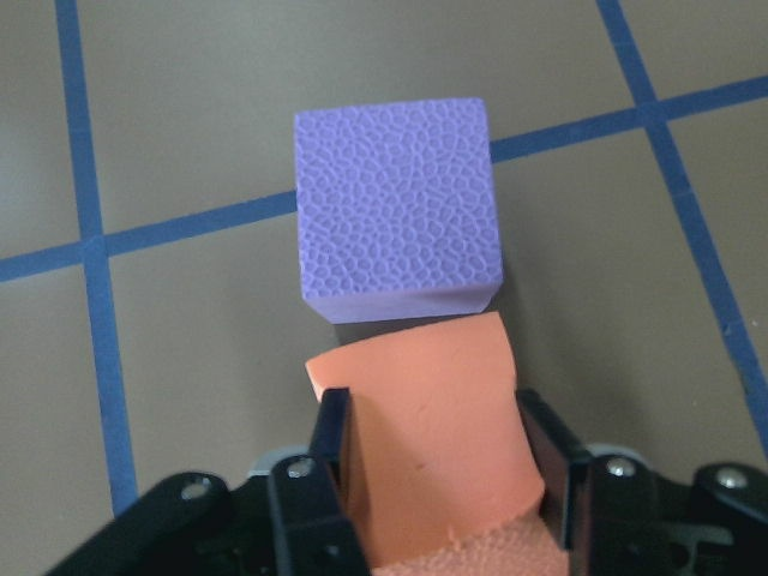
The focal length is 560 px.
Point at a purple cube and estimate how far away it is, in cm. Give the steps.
Pixel: (399, 225)
Endpoints: (298, 218), (495, 203)
Apparent size = √((495 - 298)² + (218 - 203)²) = 198 px
Actual size ≈ 5.8 cm
Depth = focal length · actual size / apparent size = 560 · 5.8 / 198 = 16.4 cm
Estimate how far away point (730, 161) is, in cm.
23.1
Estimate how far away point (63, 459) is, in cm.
21.5
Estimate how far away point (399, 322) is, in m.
0.221
